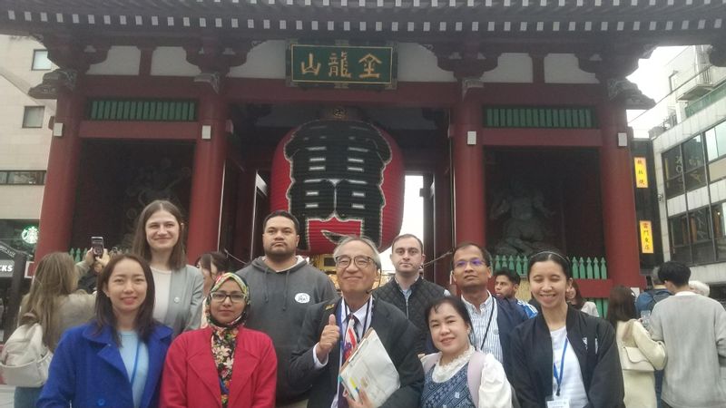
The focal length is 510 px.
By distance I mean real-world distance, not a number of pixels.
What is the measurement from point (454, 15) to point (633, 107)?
11.8ft

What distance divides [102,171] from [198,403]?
893 centimetres

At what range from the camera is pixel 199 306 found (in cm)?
298

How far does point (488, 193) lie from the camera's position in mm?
10805

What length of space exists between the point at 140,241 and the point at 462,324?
6.20 ft

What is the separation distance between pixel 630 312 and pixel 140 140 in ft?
26.2

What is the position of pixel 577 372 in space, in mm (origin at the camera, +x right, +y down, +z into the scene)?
(1080, 847, 2572)

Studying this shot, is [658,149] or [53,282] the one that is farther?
[658,149]

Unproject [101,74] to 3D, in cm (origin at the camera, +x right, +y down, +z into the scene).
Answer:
(-450, -222, 880)

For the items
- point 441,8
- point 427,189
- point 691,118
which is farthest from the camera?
point 691,118

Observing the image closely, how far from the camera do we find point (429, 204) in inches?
497

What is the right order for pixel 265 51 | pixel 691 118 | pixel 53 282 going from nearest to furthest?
pixel 53 282, pixel 265 51, pixel 691 118

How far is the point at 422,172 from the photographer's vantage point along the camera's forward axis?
39.4ft

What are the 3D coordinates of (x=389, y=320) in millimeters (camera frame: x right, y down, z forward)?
(129, 561, 2461)

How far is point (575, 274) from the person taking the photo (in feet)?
27.5

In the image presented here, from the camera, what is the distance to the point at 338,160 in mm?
8141

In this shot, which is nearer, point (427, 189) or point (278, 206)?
point (278, 206)

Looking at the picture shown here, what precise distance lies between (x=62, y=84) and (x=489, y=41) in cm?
705

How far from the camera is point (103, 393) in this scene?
2318 mm

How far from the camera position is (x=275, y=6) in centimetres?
752

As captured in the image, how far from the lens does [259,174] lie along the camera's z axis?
40.9 ft

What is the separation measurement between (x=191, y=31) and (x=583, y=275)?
7.47 meters

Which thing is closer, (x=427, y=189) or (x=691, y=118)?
(x=427, y=189)
